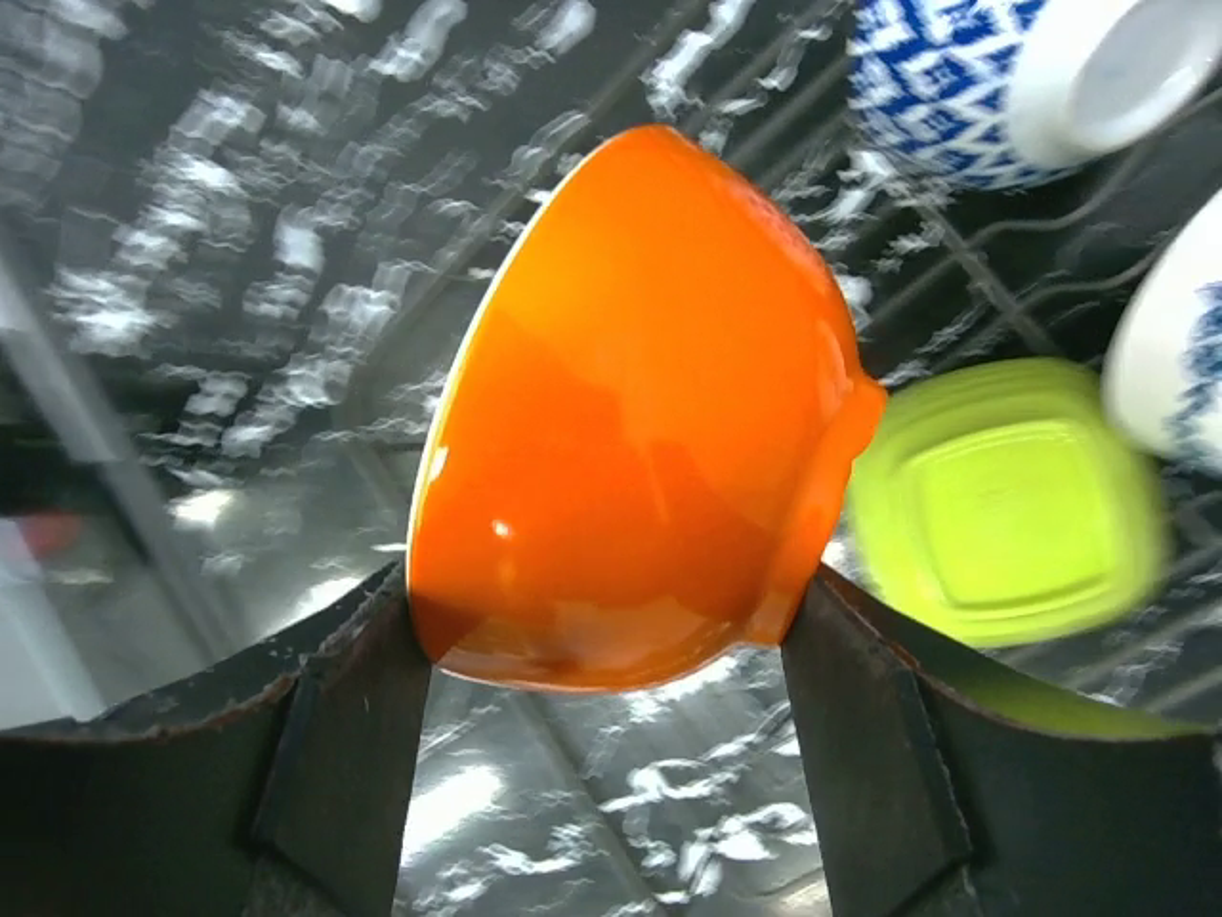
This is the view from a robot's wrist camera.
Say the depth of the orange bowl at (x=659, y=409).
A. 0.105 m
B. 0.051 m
A

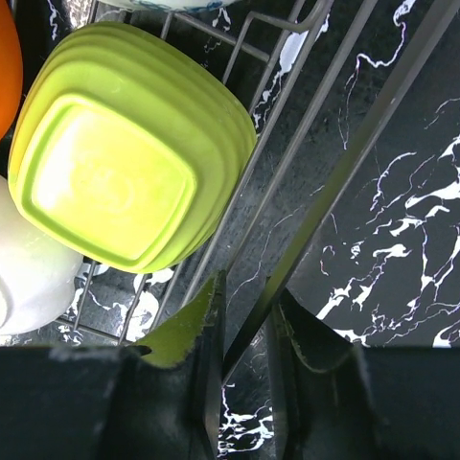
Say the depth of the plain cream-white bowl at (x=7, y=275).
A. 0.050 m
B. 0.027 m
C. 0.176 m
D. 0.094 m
C

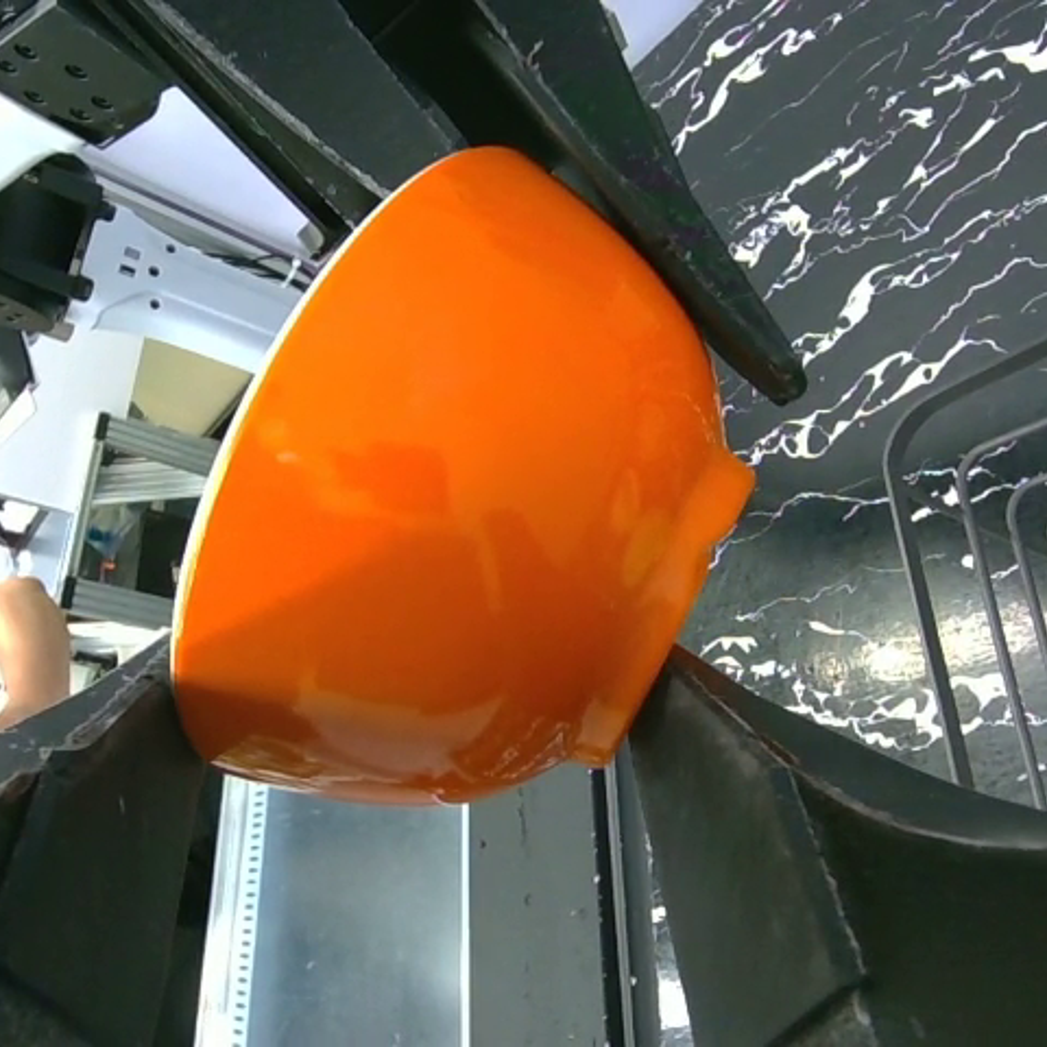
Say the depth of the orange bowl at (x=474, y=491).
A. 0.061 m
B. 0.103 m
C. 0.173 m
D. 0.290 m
B

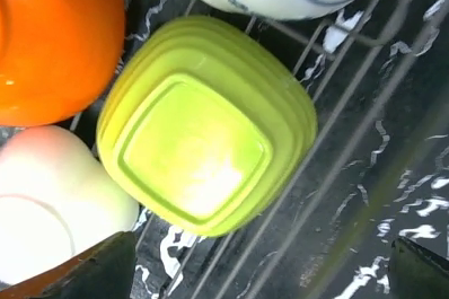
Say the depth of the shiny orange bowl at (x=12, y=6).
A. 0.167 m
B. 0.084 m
A

